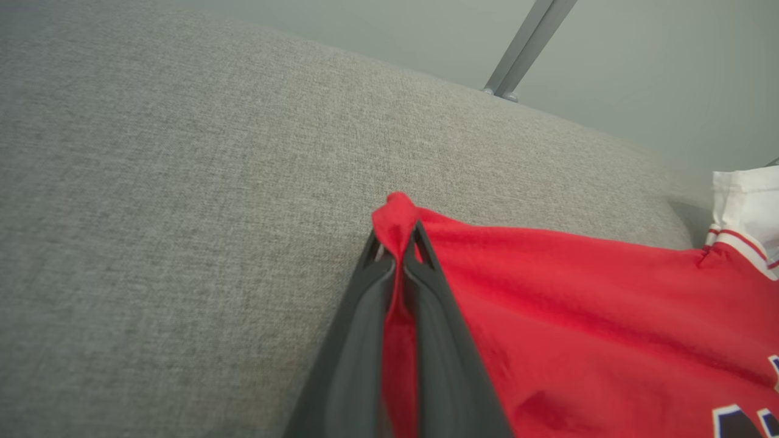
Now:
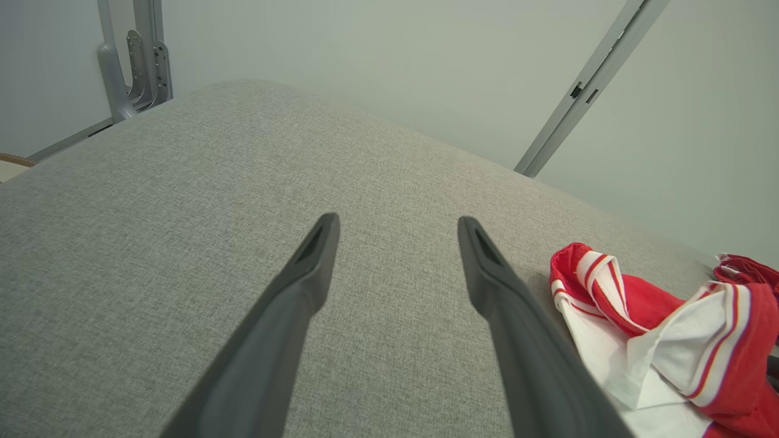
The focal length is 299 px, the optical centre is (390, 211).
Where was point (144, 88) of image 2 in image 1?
out of view
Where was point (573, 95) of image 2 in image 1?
out of view
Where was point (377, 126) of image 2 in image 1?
[234, 46]
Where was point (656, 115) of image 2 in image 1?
out of view
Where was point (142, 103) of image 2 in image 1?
out of view
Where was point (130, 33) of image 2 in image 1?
out of view
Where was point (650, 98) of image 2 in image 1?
out of view
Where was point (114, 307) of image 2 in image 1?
out of view
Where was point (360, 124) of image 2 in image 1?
[188, 46]
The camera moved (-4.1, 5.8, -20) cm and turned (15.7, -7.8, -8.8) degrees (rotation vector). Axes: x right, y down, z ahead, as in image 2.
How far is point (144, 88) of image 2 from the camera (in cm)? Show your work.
In image 1: out of view, so can't triangulate
Depth ~ 68.4 cm
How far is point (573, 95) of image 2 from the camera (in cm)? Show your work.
In image 1: out of view, so can't triangulate
Depth ~ 68.6 cm
